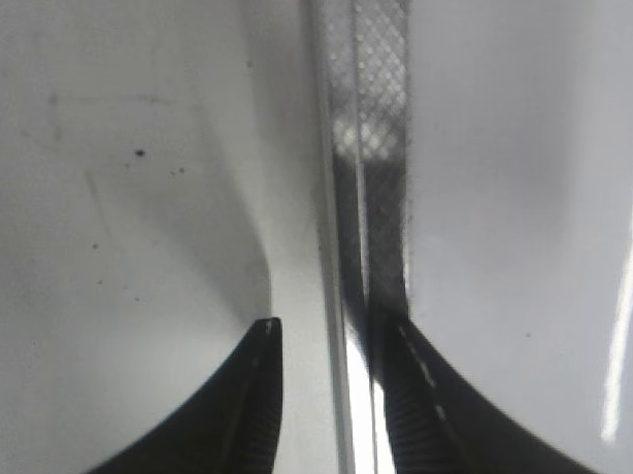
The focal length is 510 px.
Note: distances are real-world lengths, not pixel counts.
distance from pixel x=446, y=432 to pixel x=157, y=410 is roughly 9.1 cm
The depth gap between pixel x=219, y=443 and the farther pixel x=326, y=256 is 5.5 cm.
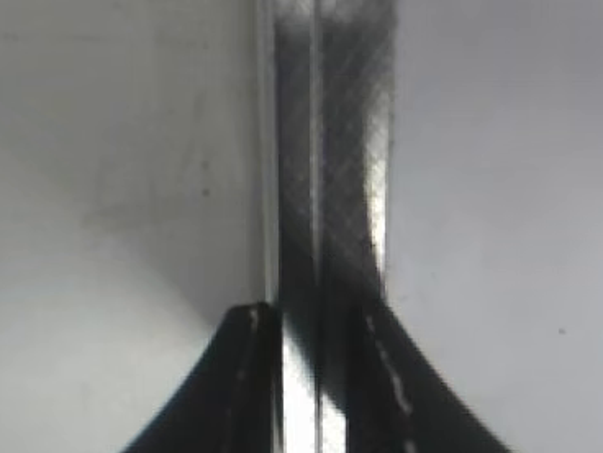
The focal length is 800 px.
distance from pixel x=425, y=255 to pixel x=513, y=5 is roughly 4.0 cm
